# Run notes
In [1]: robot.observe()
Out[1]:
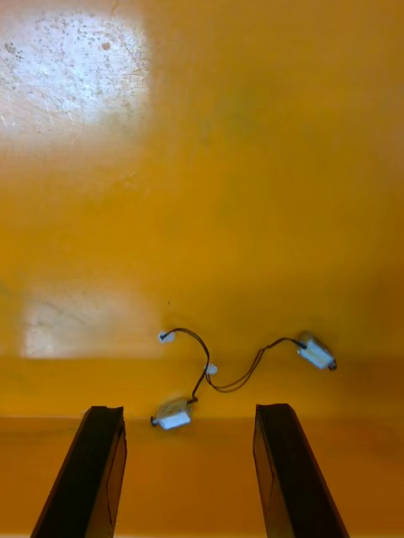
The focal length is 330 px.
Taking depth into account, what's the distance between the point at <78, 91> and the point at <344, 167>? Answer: Close to 4.9 inches.
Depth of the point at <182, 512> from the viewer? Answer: Roughly 6.7 inches from the viewpoint.
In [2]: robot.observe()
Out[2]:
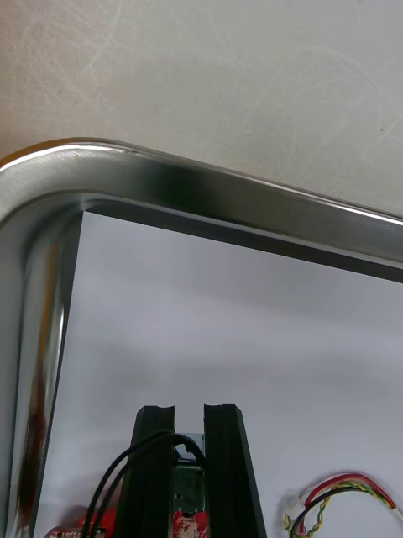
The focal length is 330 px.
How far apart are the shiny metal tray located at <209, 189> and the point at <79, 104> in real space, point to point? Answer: Estimated: 2.0 inches.
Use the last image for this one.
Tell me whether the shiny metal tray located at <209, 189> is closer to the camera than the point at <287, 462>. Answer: yes
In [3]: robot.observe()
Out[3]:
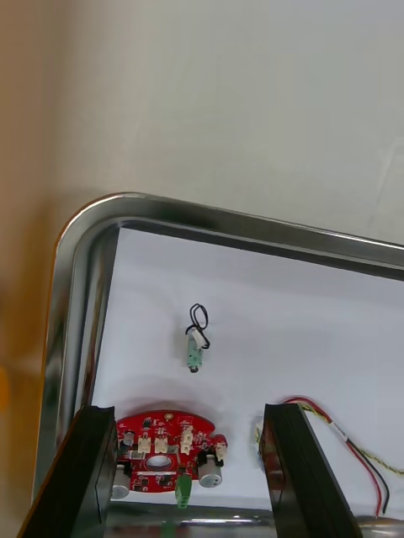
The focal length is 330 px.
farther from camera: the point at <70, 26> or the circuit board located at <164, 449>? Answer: The circuit board located at <164, 449> is further.
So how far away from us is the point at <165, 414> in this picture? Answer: Around 8.3 inches.
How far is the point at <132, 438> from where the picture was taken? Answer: It's 8.4 inches away.
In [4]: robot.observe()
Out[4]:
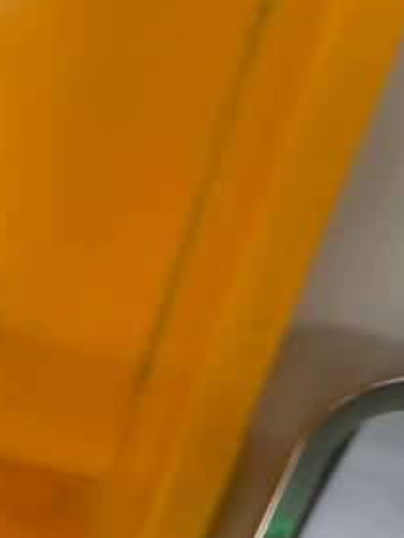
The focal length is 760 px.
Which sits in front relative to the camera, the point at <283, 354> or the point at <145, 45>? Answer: The point at <145, 45>, it seems.
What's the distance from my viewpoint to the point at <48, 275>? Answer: It's about 9.6 inches away.
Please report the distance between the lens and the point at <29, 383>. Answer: That's 10.2 inches.
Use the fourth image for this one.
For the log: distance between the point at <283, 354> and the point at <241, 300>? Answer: Close to 3.5 inches.
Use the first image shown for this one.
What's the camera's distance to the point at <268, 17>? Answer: That's 5.2 inches.
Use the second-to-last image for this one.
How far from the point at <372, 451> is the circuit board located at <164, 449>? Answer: That's roughly 6.8 inches.
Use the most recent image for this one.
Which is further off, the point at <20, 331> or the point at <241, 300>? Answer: The point at <20, 331>, I'd say.
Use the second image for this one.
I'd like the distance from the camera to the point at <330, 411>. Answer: Around 5.8 inches.
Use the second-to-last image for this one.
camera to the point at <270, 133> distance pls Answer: Maybe 7.4 inches.
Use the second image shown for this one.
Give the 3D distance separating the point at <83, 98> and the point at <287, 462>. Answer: About 6.8 inches, straight-line.
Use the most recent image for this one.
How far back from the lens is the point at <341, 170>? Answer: I'd say 6.5 inches.
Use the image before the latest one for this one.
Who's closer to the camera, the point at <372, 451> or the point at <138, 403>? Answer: The nearer one is the point at <138, 403>.
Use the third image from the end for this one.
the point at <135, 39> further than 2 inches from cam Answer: yes
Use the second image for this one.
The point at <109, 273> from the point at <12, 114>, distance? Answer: Roughly 2.2 inches in a straight line.
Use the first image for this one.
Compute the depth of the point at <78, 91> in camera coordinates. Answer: Estimated at 5.6 inches.
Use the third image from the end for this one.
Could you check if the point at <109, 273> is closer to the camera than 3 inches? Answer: no
